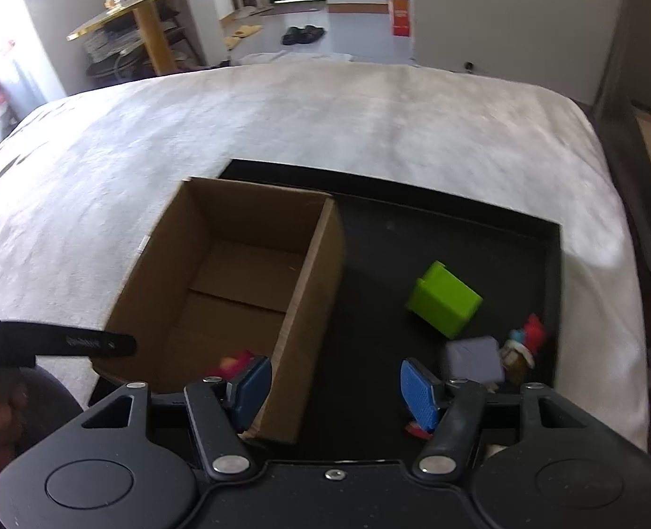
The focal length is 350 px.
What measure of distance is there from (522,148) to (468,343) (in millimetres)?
345

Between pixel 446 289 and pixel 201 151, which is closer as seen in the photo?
pixel 446 289

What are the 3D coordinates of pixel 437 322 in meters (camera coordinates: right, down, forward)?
(0.093, 0.048, 0.279)

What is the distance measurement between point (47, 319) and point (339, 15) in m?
2.707

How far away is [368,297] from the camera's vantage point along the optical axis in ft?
1.080

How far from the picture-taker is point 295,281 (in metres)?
0.337

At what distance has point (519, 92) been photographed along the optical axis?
514 millimetres

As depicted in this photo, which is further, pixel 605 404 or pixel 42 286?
pixel 42 286

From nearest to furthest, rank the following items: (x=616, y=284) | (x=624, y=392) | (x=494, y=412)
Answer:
(x=494, y=412)
(x=624, y=392)
(x=616, y=284)

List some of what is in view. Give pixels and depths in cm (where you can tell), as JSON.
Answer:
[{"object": "pink toy", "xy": [238, 362]}, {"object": "pale fuzzy bedcover", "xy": [372, 119], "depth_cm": 51.6}, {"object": "green block", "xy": [445, 306], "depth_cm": 26.8}, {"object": "grey cube", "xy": [474, 359], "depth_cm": 24.5}]

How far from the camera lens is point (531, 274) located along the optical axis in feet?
1.040

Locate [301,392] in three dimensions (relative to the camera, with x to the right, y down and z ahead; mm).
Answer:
(-19, 96, 252)

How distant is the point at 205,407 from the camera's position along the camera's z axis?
0.077 metres

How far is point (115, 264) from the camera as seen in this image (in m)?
0.400

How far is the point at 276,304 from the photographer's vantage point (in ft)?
1.071

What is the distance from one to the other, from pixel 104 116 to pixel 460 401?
96.6cm

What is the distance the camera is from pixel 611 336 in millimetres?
259

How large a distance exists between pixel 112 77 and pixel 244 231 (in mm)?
1525
